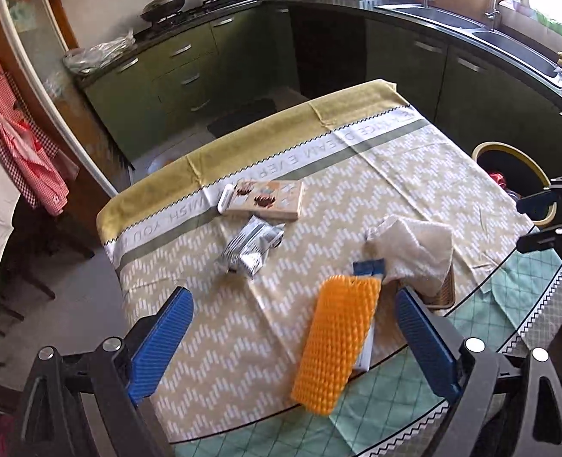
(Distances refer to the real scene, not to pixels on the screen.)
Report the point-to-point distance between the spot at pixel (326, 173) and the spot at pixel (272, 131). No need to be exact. 13 centimeters.
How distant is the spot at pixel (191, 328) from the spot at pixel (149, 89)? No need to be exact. 160 centimeters.
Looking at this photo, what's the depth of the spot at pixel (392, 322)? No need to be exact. 26 centimeters.
